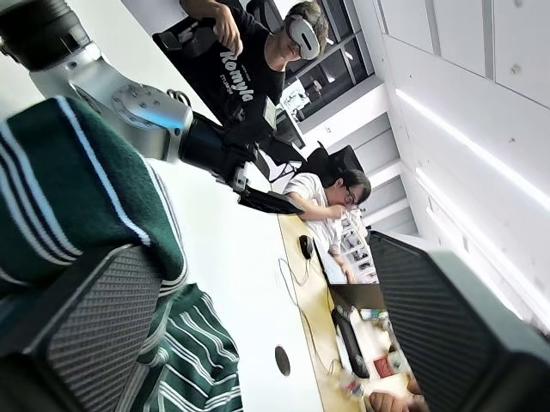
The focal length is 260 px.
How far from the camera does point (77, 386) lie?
54 mm

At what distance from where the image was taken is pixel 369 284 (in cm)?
92.8

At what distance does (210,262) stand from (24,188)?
328mm

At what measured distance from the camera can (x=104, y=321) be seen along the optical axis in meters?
0.063

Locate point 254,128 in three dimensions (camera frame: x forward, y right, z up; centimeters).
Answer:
(27.1, -1.9, 9.7)

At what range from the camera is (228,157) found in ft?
0.909

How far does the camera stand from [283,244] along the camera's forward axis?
74.5cm

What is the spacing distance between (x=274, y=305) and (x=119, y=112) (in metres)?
0.405

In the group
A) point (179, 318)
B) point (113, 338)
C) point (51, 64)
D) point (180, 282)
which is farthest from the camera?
point (179, 318)

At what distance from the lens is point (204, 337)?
299mm

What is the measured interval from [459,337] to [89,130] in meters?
0.120

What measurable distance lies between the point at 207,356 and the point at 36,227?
0.258 meters

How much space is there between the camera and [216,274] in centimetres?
39.4

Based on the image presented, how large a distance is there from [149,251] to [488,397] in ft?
0.307

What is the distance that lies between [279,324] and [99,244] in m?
0.453

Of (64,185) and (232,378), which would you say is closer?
(64,185)

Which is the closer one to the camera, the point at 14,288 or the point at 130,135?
the point at 14,288

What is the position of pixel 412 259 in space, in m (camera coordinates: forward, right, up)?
(0.072, 0.038, -0.010)

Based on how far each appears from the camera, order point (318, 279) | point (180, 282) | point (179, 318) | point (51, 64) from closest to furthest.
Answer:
point (180, 282) < point (51, 64) < point (179, 318) < point (318, 279)

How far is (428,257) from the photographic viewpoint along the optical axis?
0.220ft

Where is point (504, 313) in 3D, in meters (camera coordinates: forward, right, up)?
(0.053, 0.047, -0.019)

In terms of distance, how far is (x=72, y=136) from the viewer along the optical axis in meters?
0.085

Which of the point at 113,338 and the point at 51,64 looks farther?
the point at 51,64
